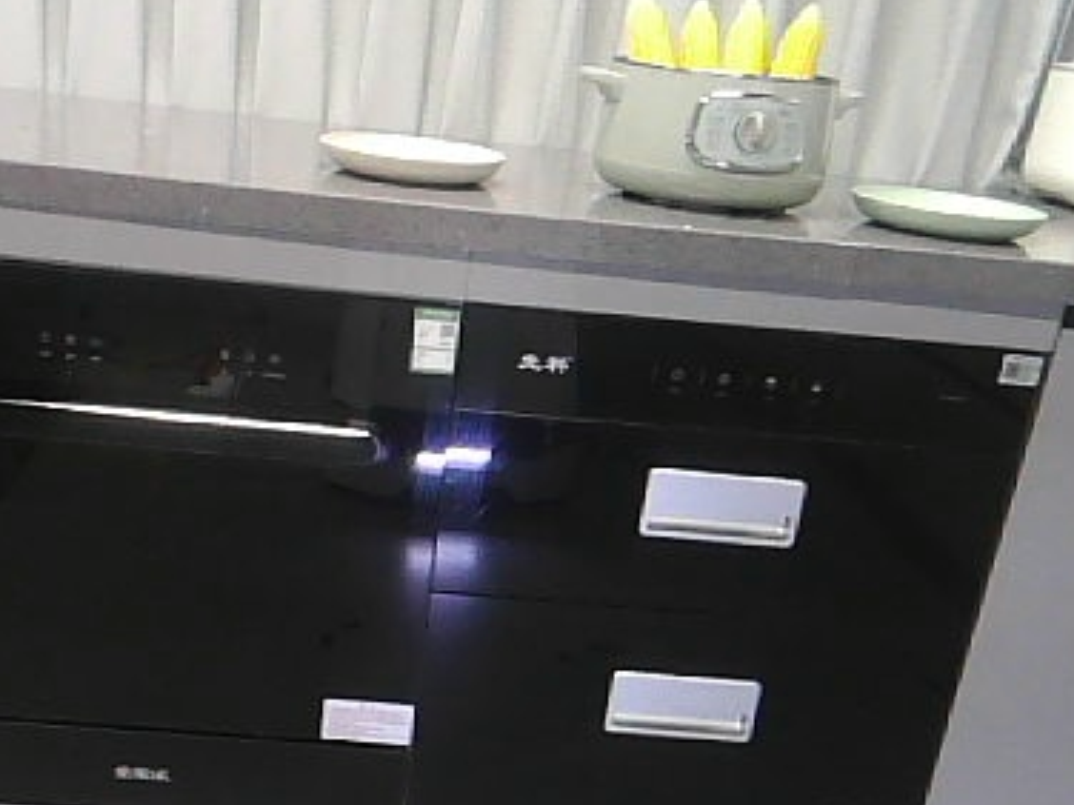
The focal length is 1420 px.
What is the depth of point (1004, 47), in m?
1.886
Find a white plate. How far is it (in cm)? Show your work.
Pixel: (469, 164)
Endpoints: (325, 147), (492, 171)
Size in the image = √((492 − 325)² + (171 − 147)²) = 169 px
Actual size ≈ 17.0 cm
Depth = focal length × actual size ÷ size in the image = 1420 × 17.0 ÷ 169 = 142.8 cm
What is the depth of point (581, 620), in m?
1.513
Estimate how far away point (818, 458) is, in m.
1.445
